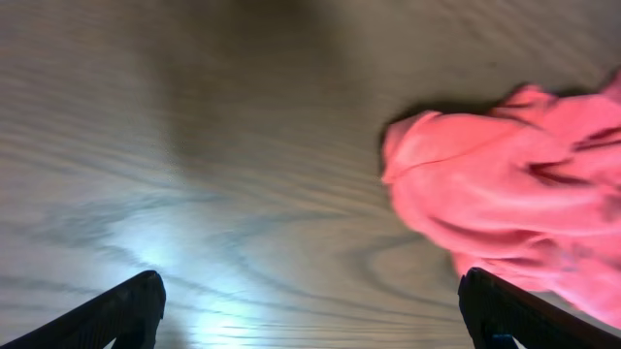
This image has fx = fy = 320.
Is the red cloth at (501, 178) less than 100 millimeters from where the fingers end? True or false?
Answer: false
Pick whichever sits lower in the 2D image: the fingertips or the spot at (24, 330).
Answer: the spot at (24, 330)
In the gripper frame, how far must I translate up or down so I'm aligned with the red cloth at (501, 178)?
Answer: down by 54 millimeters
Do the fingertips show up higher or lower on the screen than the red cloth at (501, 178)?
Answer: lower
